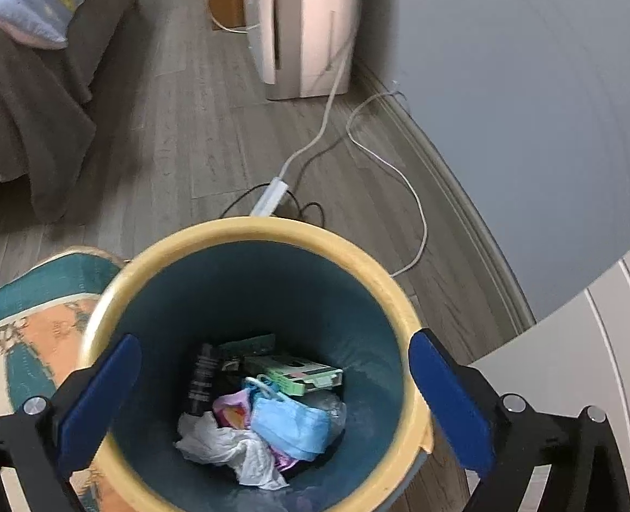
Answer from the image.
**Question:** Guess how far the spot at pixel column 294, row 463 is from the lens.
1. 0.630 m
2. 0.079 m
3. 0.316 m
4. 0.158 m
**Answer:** 3

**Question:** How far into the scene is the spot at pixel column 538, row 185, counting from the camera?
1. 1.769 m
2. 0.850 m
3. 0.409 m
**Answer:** 3

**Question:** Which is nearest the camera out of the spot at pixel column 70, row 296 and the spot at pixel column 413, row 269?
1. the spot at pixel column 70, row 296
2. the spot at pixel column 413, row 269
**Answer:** 1

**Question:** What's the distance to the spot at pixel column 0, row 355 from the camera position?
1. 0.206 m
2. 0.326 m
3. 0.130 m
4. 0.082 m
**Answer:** 1

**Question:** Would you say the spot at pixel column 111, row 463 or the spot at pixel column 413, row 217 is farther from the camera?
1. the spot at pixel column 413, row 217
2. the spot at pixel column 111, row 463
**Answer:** 1

